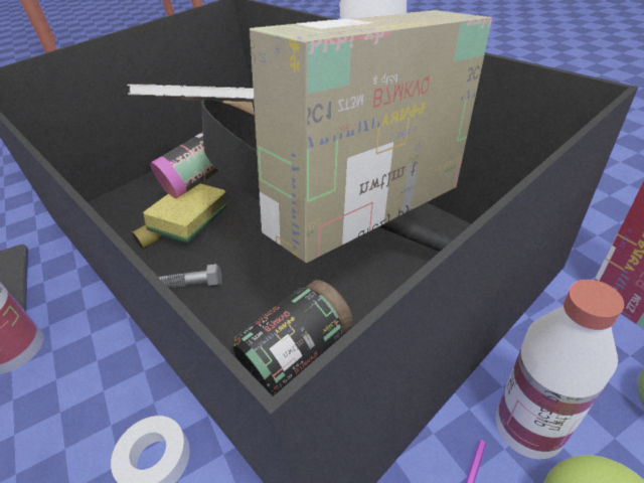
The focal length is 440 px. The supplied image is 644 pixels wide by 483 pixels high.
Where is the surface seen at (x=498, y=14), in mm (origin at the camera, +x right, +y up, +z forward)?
(484, 622, 1208)

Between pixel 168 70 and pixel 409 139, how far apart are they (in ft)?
1.612

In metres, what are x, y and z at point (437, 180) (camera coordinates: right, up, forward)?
(0.111, 0.058, 0.423)

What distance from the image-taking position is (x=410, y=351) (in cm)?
27.4

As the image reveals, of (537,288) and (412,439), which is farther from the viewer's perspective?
(537,288)

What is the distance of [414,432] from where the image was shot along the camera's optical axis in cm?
37.6

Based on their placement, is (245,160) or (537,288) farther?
(537,288)

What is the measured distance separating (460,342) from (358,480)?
0.129 metres

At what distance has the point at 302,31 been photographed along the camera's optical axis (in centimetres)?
28.1

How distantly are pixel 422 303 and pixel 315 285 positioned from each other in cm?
20.5

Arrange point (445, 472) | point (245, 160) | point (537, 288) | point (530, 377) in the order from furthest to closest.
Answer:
point (537, 288)
point (245, 160)
point (445, 472)
point (530, 377)

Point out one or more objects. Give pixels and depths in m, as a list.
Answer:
- cylinder (146, 236): 0.590 m
- sponge (185, 212): 0.577 m
- book (193, 92): 0.467 m

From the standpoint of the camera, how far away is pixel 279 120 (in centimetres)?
29.8

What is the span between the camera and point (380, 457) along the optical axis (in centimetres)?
33.9

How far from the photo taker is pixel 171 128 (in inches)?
29.15

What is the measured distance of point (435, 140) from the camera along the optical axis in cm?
39.0

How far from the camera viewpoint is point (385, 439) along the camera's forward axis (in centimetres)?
32.5

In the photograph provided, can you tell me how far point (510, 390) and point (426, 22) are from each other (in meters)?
0.293
